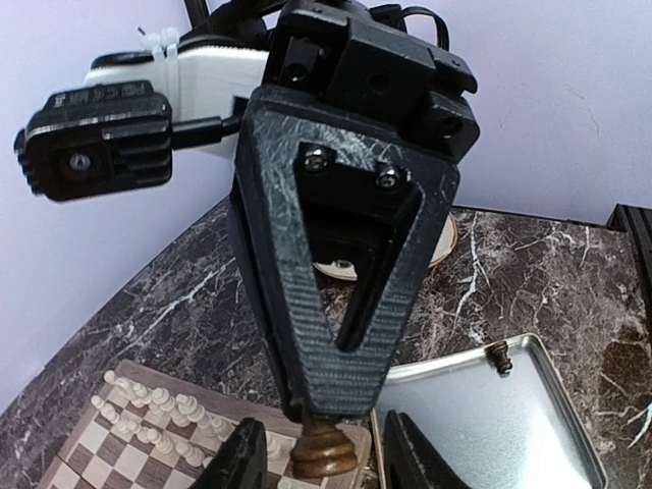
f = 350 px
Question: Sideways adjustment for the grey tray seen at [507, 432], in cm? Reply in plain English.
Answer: The TCP must translate sideways to align with the grey tray seen at [507, 432], by 15.1 cm to the right.

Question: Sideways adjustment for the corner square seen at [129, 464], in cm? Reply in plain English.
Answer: The TCP must translate sideways to align with the corner square seen at [129, 464], by 17.1 cm to the left.

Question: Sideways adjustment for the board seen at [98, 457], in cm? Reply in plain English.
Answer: The TCP must translate sideways to align with the board seen at [98, 457], by 21.3 cm to the left.

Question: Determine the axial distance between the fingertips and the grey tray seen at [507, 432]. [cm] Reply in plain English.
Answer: The axial distance from the jaws to the grey tray seen at [507, 432] is 8.4 cm.

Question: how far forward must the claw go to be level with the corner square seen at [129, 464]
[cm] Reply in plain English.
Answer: Along the tool axis, the corner square seen at [129, 464] sits beyond the tool tip by 7.7 cm.

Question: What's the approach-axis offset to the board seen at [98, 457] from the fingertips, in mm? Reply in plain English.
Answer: To be level with the board seen at [98, 457], the gripper must still advance 79 mm.

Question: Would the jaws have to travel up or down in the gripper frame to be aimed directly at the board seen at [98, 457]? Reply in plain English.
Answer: In the gripper's frame, the vertical direction toward the board seen at [98, 457] is down.

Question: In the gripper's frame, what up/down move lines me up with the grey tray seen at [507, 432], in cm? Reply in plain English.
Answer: The up/down offset of the grey tray seen at [507, 432] from the tool axis, in the gripper frame, is 14.3 cm down.

